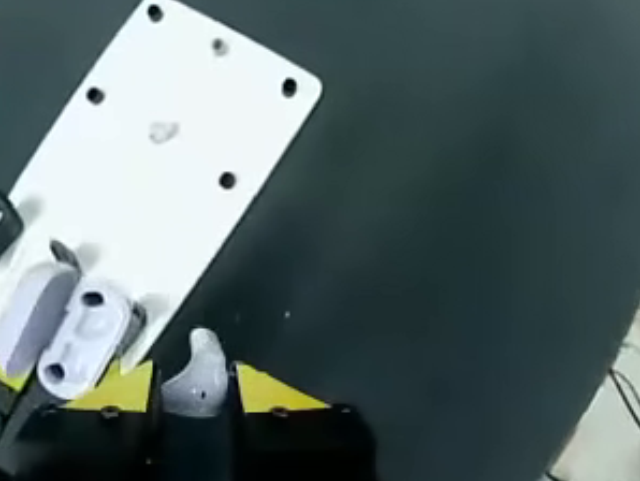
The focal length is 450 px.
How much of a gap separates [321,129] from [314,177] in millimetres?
35

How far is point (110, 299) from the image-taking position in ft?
0.485

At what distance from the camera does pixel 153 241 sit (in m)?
0.300

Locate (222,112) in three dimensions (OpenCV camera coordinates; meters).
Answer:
(-0.068, -0.091, 0.307)

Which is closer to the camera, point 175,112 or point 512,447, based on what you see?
point 175,112

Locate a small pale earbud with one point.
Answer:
(192,376)

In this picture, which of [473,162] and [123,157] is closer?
[123,157]

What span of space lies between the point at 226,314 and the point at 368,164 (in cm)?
14.8

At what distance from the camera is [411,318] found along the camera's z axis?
33.0 centimetres

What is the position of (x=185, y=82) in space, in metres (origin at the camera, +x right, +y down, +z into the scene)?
(-0.095, -0.115, 0.304)

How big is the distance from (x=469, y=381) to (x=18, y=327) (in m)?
0.315

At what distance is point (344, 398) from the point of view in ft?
1.061

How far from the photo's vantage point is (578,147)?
0.352 meters

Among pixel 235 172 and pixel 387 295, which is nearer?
pixel 235 172

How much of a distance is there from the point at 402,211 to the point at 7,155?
0.314 m

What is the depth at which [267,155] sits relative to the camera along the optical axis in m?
0.310

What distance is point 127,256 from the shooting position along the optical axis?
298 millimetres

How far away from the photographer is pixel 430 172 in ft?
1.093
